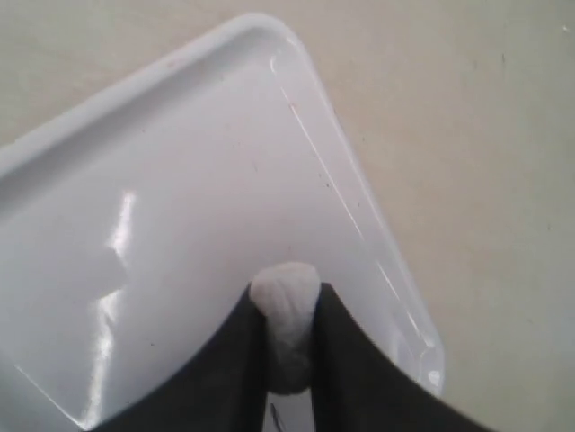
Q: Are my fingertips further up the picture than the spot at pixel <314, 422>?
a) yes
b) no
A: a
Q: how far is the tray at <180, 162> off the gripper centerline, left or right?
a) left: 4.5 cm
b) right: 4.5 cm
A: a
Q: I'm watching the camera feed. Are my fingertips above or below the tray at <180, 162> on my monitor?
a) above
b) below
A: b
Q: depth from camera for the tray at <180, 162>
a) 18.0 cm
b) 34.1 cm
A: a
